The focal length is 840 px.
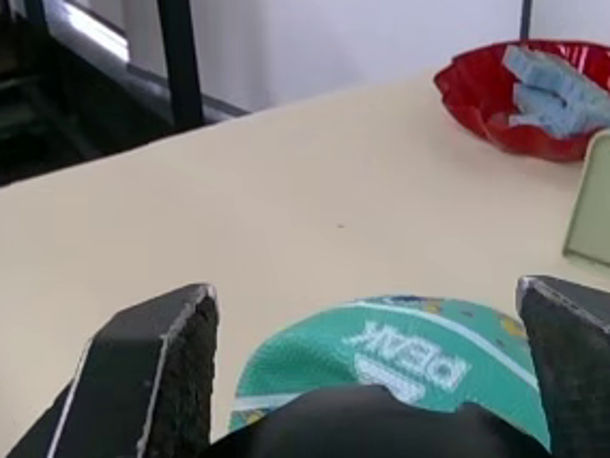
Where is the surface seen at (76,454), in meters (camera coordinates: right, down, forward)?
(-0.017, 0.017, 0.063)

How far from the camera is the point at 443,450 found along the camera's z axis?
7.4cm

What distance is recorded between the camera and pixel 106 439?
0.210 feet

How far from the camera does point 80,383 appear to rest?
0.070m

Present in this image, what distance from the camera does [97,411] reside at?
67 mm

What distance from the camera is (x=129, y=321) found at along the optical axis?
3.16 inches

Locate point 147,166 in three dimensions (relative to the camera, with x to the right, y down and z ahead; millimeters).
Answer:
(-149, -58, 794)

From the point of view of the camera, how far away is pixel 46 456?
63 millimetres

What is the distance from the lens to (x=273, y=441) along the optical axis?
0.077 meters

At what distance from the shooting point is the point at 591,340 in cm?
7.7

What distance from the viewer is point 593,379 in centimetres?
7.7

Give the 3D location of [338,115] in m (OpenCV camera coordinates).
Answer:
(0.033, -0.115, 0.860)
